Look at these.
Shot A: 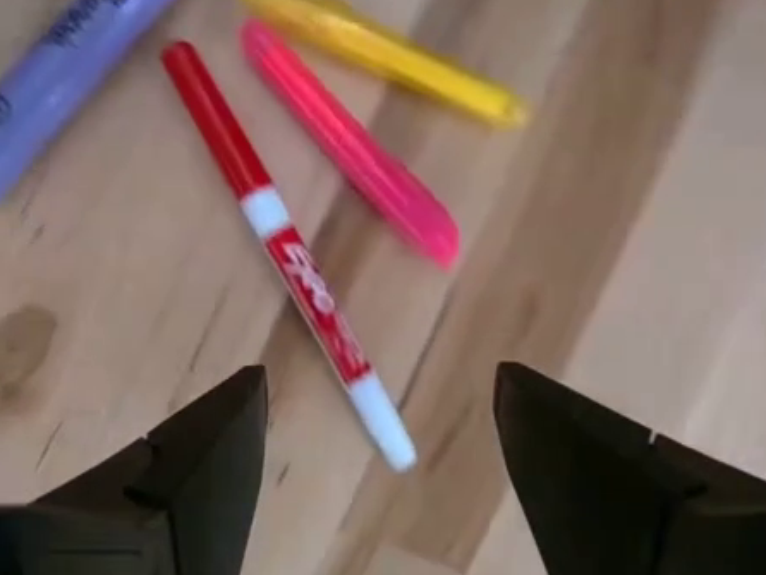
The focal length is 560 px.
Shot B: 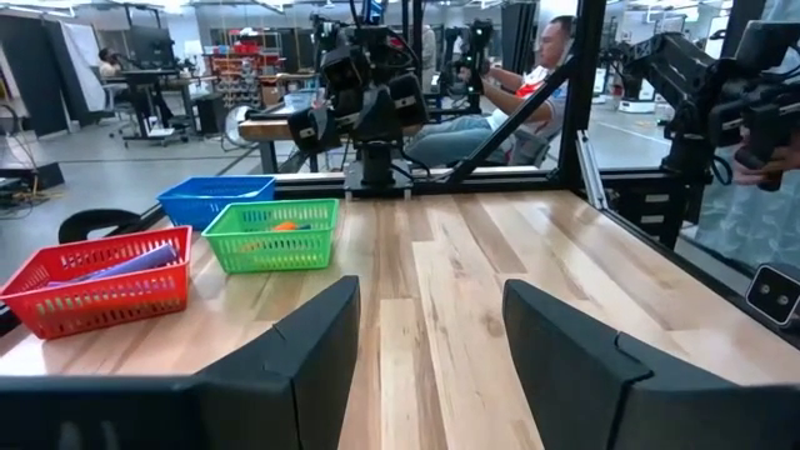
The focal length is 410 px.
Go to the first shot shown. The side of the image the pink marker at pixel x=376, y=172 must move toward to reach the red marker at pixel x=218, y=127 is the left.
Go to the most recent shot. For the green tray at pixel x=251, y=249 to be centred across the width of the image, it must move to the right.
